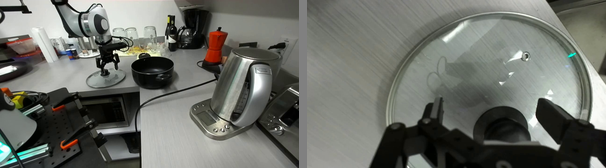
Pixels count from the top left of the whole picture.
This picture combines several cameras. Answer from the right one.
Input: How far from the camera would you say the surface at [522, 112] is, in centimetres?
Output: about 22.5 centimetres
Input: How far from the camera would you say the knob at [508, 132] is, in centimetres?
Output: about 16.7 centimetres
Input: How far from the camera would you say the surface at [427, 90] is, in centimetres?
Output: about 20.7 centimetres
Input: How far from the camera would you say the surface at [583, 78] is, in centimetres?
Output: about 21.8 centimetres
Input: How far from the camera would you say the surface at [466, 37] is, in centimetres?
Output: about 19.5 centimetres
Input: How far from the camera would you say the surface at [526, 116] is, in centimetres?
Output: about 22.8 centimetres
